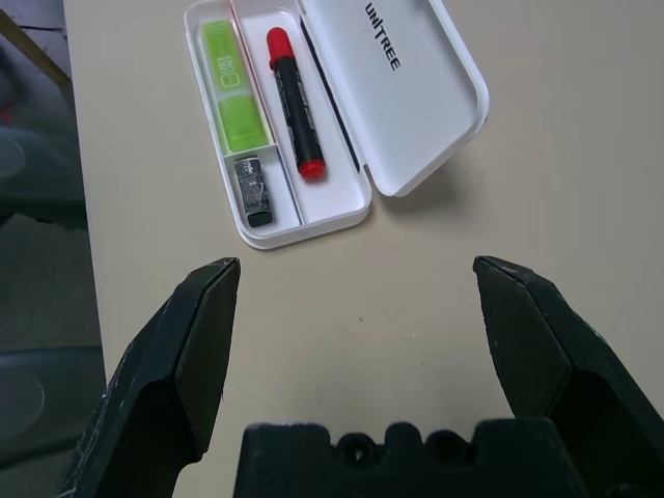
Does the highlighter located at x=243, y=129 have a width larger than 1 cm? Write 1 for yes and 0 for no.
1
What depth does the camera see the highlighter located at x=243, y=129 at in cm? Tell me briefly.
Roughly 26 cm from the viewpoint.
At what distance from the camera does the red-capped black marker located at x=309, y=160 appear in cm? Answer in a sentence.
It's about 25 cm away.
